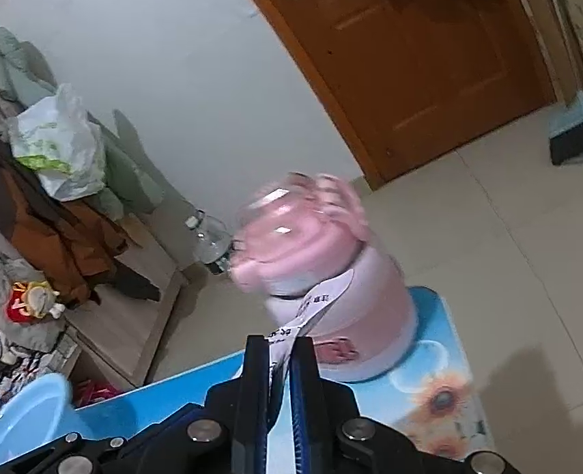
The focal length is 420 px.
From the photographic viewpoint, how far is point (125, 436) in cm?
43.8

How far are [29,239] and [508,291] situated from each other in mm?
1382

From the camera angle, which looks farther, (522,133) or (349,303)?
(522,133)

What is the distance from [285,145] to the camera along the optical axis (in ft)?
5.41

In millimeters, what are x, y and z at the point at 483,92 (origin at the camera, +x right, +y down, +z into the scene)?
(758, -563, 1446)

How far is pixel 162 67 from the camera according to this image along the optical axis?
1483mm

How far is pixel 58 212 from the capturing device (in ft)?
3.80

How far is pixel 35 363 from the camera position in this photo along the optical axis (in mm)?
1154

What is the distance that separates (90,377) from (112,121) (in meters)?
1.04

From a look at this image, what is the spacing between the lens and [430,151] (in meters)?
1.60

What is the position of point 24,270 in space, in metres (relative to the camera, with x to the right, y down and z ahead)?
(-0.831, 0.107, 1.110)

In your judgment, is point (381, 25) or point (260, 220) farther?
point (381, 25)

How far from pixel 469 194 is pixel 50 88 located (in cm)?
164.3

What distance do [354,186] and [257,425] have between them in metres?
1.69

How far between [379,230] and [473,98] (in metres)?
0.66

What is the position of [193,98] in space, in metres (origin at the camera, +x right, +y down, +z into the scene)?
(-0.384, -0.547, 1.554)

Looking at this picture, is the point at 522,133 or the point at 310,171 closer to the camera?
the point at 522,133

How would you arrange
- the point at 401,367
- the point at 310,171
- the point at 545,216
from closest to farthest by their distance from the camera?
the point at 401,367 → the point at 545,216 → the point at 310,171

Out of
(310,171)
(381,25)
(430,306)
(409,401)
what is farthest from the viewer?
(310,171)

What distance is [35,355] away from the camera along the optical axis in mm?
1187

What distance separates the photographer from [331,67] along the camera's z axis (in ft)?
4.77

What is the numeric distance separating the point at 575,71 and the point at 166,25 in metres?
1.52

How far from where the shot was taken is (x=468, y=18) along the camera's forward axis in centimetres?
128.8
